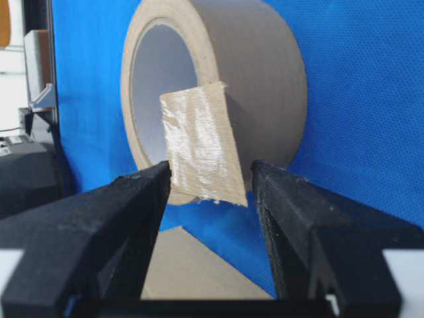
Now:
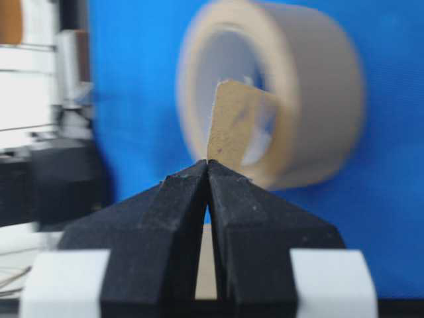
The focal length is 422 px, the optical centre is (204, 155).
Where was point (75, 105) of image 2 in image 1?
[39, 108]
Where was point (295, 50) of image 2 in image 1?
[224, 45]
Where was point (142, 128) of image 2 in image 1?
[101, 132]
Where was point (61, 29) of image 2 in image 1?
[28, 29]
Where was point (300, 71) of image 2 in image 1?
[231, 69]
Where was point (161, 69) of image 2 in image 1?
[116, 69]
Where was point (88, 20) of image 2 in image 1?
[50, 19]
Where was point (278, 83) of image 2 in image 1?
[205, 83]
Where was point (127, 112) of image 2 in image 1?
[87, 115]
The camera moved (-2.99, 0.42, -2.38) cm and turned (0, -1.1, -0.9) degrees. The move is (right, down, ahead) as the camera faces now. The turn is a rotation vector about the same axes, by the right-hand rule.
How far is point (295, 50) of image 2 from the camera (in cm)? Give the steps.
Match in image 1: (224, 45)
Lens distortion: small
Without the rotation = (224, 45) rotated by (0, 1.1, 0.9) degrees = (234, 45)
Shift in x = 234 - 295 = -61 px
Pixels from centre = 234 - 204 = 30 px
Depth = (focal length × move right - pixels from centre × move ahead) / shift = (422 × (-2.99) - 30 × (-2.38)) / (-61) = (-1261.78 - (-71.4)) / (-61) = -1190.38 / (-61) = 19.5 cm
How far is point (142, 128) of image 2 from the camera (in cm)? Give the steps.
Match in image 1: (101, 132)
Lens distortion: small
Without the rotation = (101, 132) rotated by (0, 1.1, 0.9) degrees = (110, 131)
Shift in x = 110 - 142 = -32 px
Pixels from centre = 110 - 204 = -94 px
Depth = (focal length × move right - pixels from centre × move ahead) / shift = (422 × (-2.99) - (-94) × (-2.38)) / (-32) = (-1261.78 - 223.72) / (-32) = -1485.5 / (-32) = 46.4 cm
